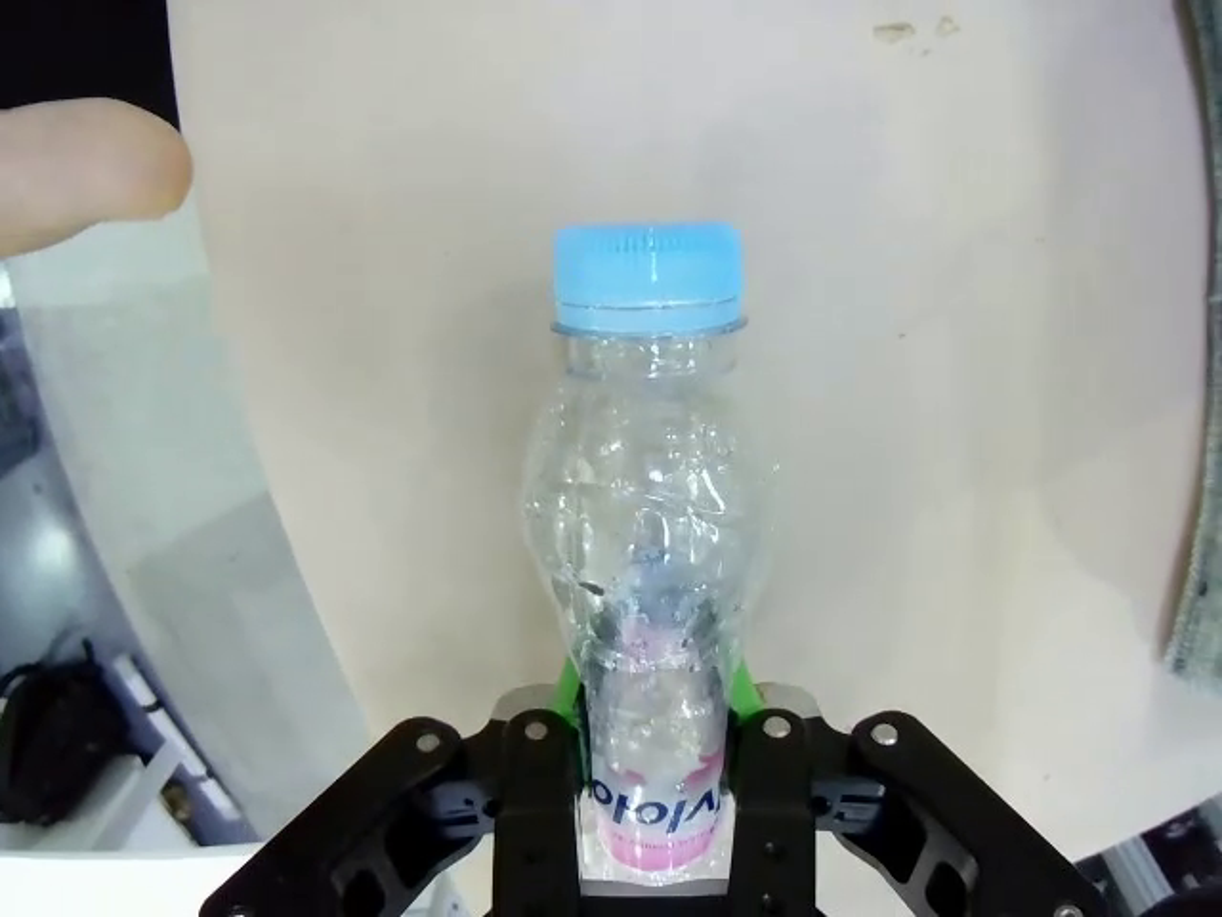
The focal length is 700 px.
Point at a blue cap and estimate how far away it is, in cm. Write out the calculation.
Pixel: (634, 277)
Opposite edges: (554, 279), (741, 279)
Apparent size = 741 − 554 = 187 px
Real size ≈ 2.9 cm
Depth = focal length × real size ÷ apparent size = 700 × 2.9 ÷ 187 = 10.9 cm
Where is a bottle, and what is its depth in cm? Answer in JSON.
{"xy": [642, 505], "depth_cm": 10.2}
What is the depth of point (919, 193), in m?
0.136
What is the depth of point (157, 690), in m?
1.332
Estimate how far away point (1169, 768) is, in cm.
20.5
